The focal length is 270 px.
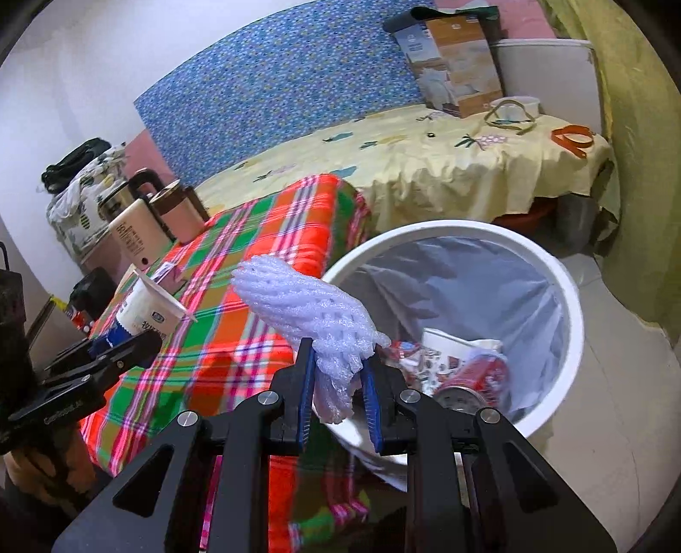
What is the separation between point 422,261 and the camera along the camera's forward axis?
0.295 m

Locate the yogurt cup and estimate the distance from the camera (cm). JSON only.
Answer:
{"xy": [147, 314], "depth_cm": 14.8}

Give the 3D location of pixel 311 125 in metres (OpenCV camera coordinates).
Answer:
(-0.157, -0.861, 1.338)

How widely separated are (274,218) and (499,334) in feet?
1.235

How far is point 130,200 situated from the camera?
1.561 feet

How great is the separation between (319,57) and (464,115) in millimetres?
821

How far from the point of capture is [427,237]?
0.919 feet

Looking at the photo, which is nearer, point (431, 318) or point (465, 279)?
point (465, 279)

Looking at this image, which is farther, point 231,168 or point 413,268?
point 231,168

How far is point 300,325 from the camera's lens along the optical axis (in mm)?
124

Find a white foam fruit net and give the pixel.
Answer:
(306, 309)

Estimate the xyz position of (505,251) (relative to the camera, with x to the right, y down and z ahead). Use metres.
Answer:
(0.166, -0.026, 0.230)

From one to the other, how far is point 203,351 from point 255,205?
1.179ft

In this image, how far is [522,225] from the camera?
2.179 feet

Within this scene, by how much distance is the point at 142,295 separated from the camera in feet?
0.484

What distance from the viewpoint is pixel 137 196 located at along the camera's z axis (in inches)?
19.47

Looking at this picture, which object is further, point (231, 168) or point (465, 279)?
point (231, 168)

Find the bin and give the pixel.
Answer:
[573,322]

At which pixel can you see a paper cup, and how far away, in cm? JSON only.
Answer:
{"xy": [452, 344], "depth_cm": 23.0}

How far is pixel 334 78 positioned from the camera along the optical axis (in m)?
1.160

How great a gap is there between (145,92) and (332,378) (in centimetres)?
195.5
